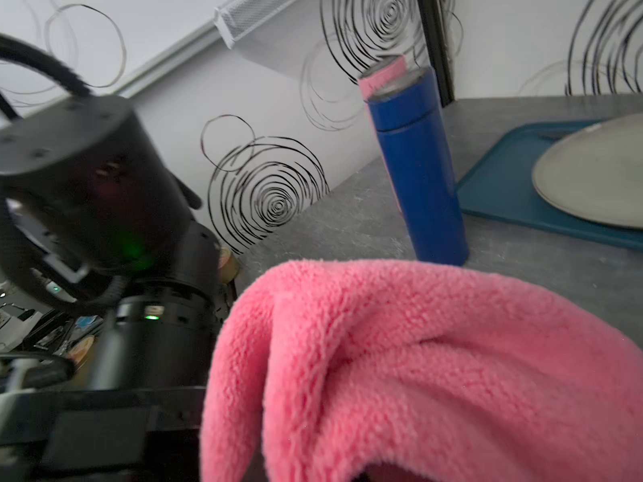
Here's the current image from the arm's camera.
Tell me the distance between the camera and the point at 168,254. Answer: 0.143 m
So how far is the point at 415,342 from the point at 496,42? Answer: 0.783 m
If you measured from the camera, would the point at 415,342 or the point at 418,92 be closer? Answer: the point at 415,342
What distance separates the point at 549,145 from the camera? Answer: 0.437 m
